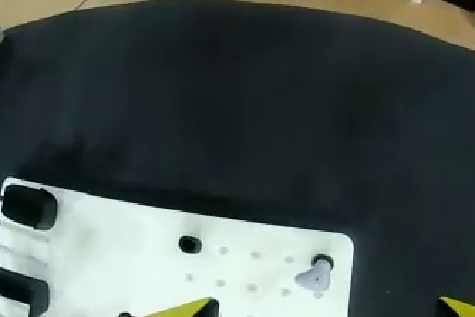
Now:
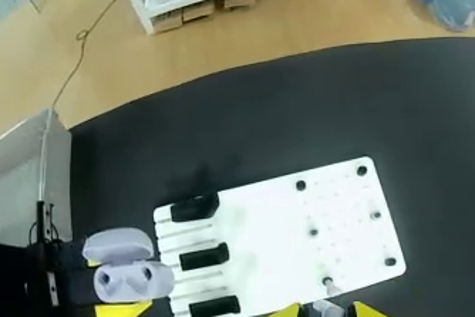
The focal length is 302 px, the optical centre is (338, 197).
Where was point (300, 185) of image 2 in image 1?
[189, 243]
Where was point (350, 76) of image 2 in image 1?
[380, 70]
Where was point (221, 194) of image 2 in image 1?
[69, 197]
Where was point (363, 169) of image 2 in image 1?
[325, 261]
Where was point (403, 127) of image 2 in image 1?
[437, 197]
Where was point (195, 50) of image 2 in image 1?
hidden
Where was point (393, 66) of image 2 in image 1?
[457, 84]
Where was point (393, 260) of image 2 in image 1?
out of view
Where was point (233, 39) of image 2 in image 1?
hidden
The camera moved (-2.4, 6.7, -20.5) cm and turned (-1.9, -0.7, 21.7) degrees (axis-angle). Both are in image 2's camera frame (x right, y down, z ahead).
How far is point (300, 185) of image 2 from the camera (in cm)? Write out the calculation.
Match in image 1: (189, 243)
Lens distortion: too large to triangulate
Depth by eye: about 36.2 cm
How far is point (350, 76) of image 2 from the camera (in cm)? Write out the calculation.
Match in image 1: (380, 70)
Lens distortion: too large to triangulate
Depth by eye: about 43.2 cm
